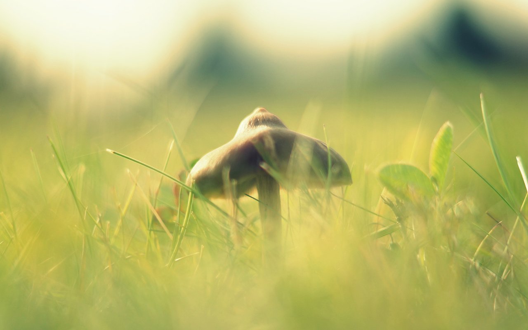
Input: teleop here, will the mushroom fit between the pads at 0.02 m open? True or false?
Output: False
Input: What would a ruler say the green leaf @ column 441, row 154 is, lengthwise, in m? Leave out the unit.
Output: 0.014
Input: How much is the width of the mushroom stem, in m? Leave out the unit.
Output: 0.004
